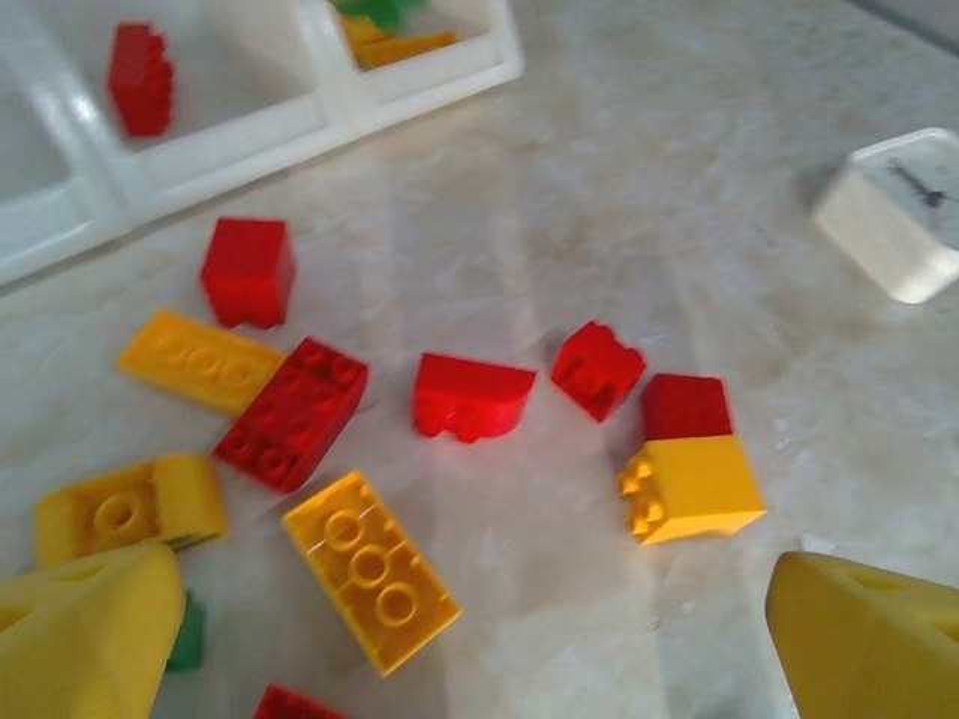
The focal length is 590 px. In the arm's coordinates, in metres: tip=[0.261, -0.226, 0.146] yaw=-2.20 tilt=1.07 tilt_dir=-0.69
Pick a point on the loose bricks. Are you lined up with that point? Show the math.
Loose bricks: at (372, 571)
Spot straight below the gripper: (426, 683)
Error right in the picture ≈ -0.021 m
Error up in the picture ≈ 0.033 m
Picture right, in the arm's axes = (cos(yaw), sin(yaw)) = (cos(-2.20), sin(-2.20)) = (-0.589, -0.808)
Picture up, in the arm's axes = (-sin(yaw), cos(yaw)) = (0.808, -0.589)
Move = error right × picture right + error up × picture up = -0.021 × (-0.589, -0.808) + 0.033 × (0.808, -0.589) = (0.039, -0.002) m
Goal = tip + move = (0.261, -0.226) + (0.039, -0.002) = (0.300, -0.228) m
Length of the move = √(0.039² + (-0.002)²) = 0.039 m
Lined up (within 0.02 m)? 0.039 ≥ 0.02, so no
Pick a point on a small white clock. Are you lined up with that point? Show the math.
Small white clock: at (898, 210)
Spot straight below the gripper: (426, 683)
Error right in the picture ≈ 0.232 m
Error up in the picture ≈ 0.217 m
Picture right, in the arm's axes = (cos(yaw), sin(yaw)) = (cos(-2.20), sin(-2.20)) = (-0.589, -0.808)
Picture up, in the arm's axes = (-sin(yaw), cos(yaw)) = (0.808, -0.589)
Move = error right × picture right + error up × picture up = 0.232 × (-0.589, -0.808) + 0.217 × (0.808, -0.589) = (0.039, -0.315) m
Goal = tip + move = (0.261, -0.226) + (0.039, -0.315) = (0.300, -0.541) m
Length of the move = √(0.039² + (-0.315)²) = 0.317 m
Lined up (within 0.02 m)? 0.317 ≥ 0.02, so no
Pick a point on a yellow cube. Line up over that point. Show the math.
Yellow cube: at (693, 487)
Spot straight below the gripper: (426, 683)
Error right in the picture ≈ 0.093 m
Error up in the picture ≈ 0.063 m
Picture right, in the arm's axes = (cos(yaw), sin(yaw)) = (cos(-2.20), sin(-2.20)) = (-0.589, -0.808)
Picture up, in the arm's axes = (-sin(yaw), cos(yaw)) = (0.808, -0.589)
Move = error right × picture right + error up × picture up = 0.093 × (-0.589, -0.808) + 0.063 × (0.808, -0.589) = (-0.004, -0.112) m
Goal = tip + move = (0.261, -0.226) + (-0.004, -0.112) = (0.257, -0.338) m
Length of the move = √((-0.004)² + (-0.112)²) = 0.112 m
Lined up before the move (within 0.02 m)? 0.112 ≥ 0.02, so no
